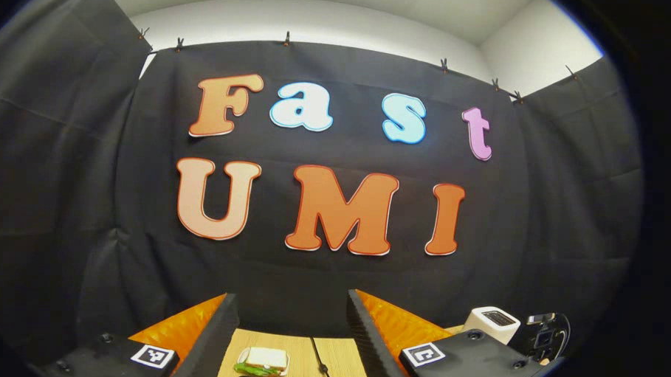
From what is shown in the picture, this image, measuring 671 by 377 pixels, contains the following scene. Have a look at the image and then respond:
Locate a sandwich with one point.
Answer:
(262, 361)

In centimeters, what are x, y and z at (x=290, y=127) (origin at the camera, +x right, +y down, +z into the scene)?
(-12.4, -20.1, 64.8)

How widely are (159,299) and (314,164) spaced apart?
0.753 meters

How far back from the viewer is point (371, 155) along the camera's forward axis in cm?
67.7

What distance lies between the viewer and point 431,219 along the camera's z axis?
0.693 meters

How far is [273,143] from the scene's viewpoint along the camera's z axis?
639mm

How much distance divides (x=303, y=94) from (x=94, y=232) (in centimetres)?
84.5

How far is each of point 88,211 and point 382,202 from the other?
0.907 m

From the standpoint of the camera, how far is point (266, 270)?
24.44 inches

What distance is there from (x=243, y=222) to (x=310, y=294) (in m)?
0.320

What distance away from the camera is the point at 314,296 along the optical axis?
0.648 meters

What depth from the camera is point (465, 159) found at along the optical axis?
72.1 centimetres

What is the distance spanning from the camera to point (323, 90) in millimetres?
672

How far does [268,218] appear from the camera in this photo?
2.056 ft

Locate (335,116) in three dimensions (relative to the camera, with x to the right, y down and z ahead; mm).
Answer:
(7, -242, 671)
